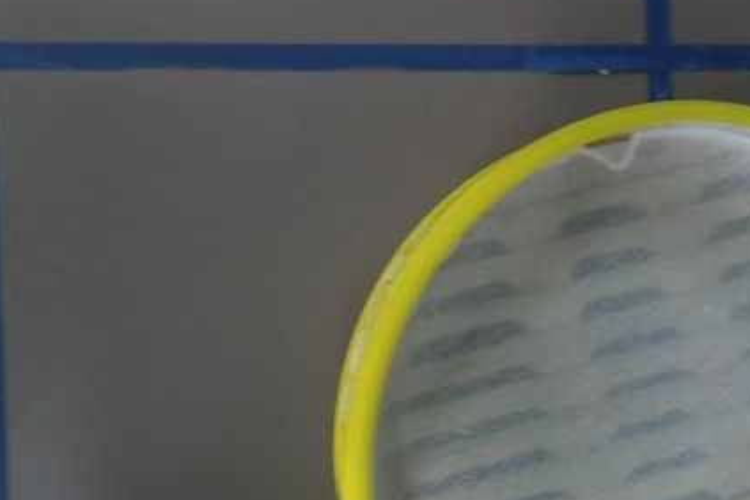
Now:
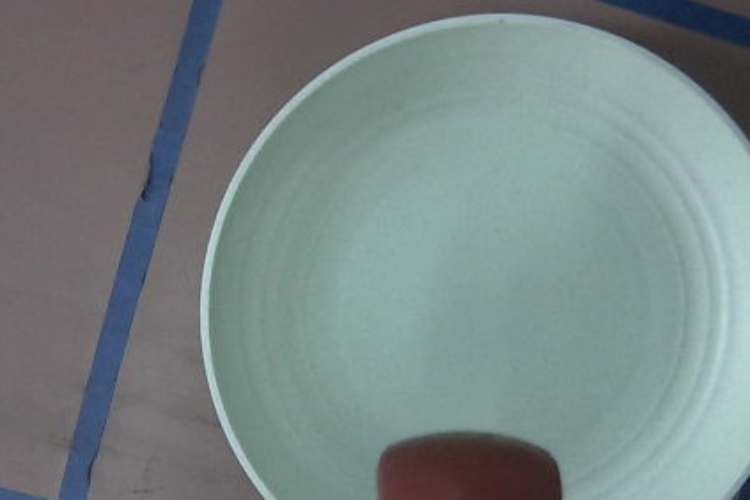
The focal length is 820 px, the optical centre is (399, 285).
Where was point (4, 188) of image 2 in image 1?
out of view
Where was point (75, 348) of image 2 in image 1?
out of view
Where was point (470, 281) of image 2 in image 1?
out of view
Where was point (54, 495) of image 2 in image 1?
out of view
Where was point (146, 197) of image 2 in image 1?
out of view
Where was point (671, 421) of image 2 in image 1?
out of view
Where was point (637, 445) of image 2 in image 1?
out of view
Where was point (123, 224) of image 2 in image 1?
out of view
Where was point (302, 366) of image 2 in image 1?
out of view
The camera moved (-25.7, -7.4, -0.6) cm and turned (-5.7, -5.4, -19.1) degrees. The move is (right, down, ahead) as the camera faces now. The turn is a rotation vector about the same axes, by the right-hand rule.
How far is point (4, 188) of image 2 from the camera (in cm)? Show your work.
Same point in image 1: out of view, so can't triangulate
Estimated depth ≈ 29.4 cm
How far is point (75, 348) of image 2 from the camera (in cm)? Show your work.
Same point in image 1: out of view, so can't triangulate
Estimated depth ≈ 29.9 cm
